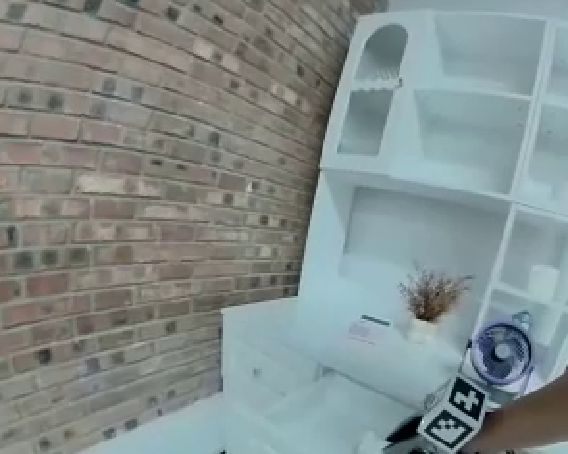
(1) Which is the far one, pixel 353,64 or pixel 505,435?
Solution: Pixel 353,64.
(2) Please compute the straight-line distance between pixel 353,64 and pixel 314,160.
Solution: 0.416 metres.
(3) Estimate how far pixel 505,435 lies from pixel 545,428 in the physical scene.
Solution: 0.060 metres.
